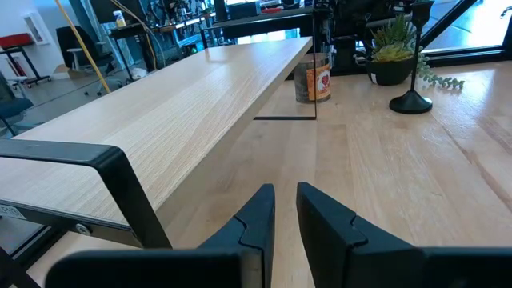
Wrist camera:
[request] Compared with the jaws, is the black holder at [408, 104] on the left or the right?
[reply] right
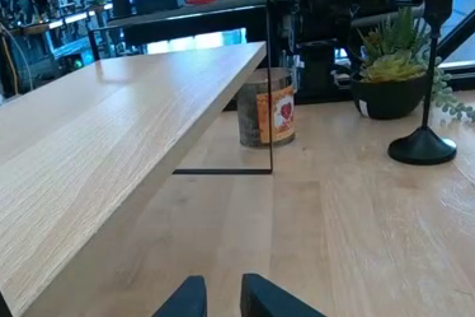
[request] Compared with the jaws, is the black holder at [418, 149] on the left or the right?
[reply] right
